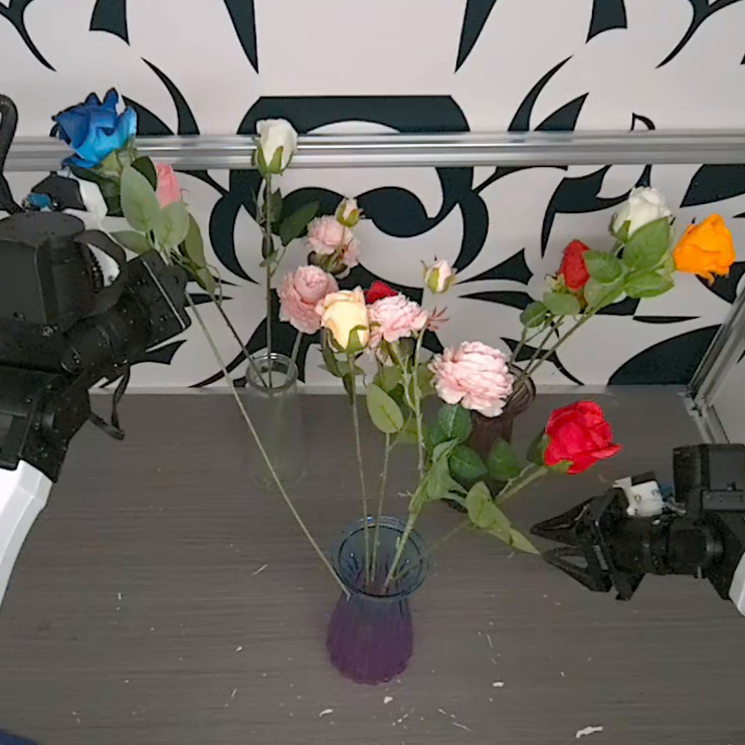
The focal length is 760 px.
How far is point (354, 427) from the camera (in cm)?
75.3
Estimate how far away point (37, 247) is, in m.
0.47
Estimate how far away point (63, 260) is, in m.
0.49
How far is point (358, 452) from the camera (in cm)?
76.5
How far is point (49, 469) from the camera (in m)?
0.48
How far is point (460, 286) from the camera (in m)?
1.15
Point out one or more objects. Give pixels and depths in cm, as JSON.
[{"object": "clear glass vase", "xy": [274, 413], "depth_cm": 104.7}]
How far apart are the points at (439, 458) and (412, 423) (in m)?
0.05
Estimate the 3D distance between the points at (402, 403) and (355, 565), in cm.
18.4
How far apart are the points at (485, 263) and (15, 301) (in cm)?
79.9
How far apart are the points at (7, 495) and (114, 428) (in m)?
0.16
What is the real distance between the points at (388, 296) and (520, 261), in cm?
46.5
